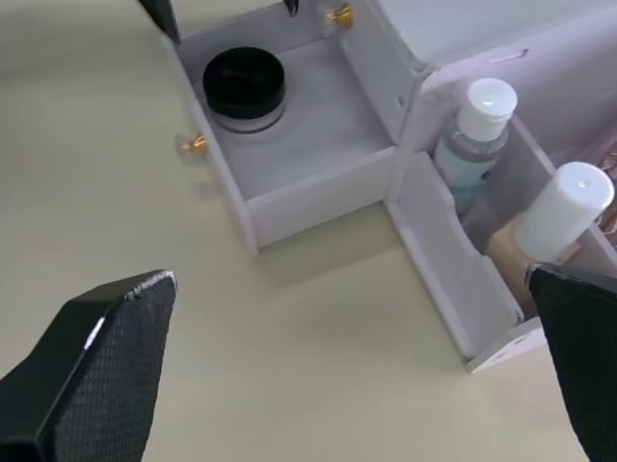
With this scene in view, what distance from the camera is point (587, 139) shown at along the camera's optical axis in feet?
1.09

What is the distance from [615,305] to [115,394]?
7.2cm

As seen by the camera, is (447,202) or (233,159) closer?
(447,202)

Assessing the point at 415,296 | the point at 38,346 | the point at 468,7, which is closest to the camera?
the point at 38,346

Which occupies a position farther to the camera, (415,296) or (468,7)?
(415,296)

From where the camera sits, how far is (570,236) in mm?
217

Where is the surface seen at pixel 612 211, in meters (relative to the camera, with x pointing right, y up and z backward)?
(0.162, 0.010, -0.276)

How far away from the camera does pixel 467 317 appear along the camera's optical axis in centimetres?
27.4

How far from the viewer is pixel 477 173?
26.3cm

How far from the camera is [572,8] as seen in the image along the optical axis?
0.25 meters

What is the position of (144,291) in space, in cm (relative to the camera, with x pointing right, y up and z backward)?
(-2.6, -1.0, -8.2)

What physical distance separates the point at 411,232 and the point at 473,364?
3.32 inches

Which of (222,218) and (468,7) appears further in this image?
(222,218)

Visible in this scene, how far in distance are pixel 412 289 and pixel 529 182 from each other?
0.311 feet

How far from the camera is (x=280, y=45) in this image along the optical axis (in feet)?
1.18

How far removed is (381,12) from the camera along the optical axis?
0.26 m

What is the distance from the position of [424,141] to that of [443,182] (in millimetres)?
24

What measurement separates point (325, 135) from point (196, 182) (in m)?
0.09

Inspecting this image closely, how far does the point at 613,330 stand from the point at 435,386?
220 millimetres

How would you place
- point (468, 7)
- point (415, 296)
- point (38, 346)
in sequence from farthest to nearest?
1. point (415, 296)
2. point (468, 7)
3. point (38, 346)

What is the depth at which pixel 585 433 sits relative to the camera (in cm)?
8.3

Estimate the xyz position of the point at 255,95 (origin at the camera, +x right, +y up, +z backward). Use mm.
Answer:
(-32, 82, -317)

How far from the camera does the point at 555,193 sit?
0.21 meters
